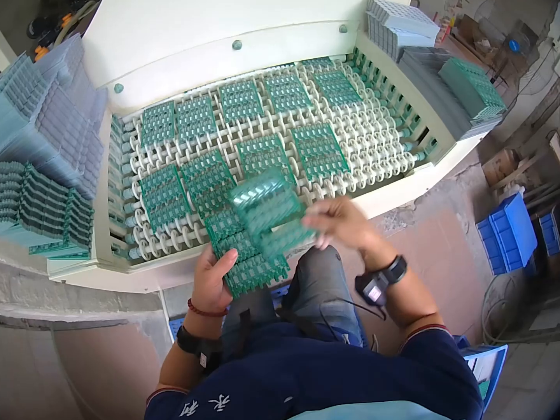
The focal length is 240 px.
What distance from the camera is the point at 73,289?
1.797 feet

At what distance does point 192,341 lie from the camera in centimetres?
31.8

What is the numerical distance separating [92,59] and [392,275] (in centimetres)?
73.4

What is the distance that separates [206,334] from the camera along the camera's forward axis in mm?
336

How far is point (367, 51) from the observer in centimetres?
51.4

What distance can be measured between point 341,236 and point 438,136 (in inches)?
13.35

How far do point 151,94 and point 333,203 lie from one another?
502 millimetres

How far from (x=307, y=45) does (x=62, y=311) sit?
3.498ft

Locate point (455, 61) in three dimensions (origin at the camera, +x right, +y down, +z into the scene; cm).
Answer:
(35.8, -28.0, 30.5)

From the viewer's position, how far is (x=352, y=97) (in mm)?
524

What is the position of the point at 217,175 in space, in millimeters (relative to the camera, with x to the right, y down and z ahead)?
(-121, -65, 445)

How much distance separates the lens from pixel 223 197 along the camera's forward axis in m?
0.431

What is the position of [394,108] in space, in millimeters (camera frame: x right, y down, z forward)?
(305, -258, 532)

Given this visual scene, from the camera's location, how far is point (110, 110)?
0.450 m

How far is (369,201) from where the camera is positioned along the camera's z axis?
82.3 cm

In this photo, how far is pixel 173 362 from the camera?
31.3 cm

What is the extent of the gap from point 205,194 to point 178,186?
63mm

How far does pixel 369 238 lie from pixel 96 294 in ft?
3.041
